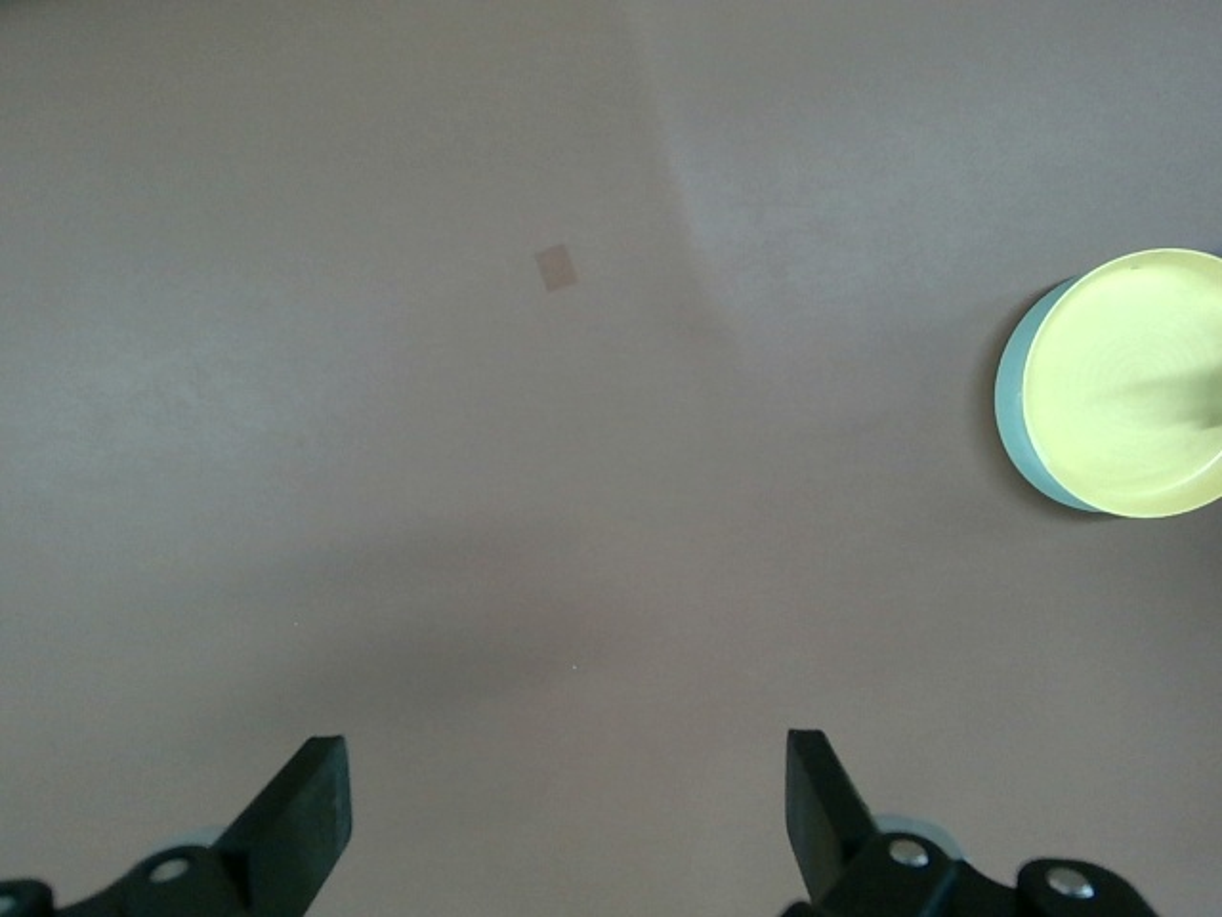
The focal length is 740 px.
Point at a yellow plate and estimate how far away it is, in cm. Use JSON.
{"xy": [1121, 381], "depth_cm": 53.0}
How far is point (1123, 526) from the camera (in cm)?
55.5
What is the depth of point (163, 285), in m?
0.547
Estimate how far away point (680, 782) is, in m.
0.590
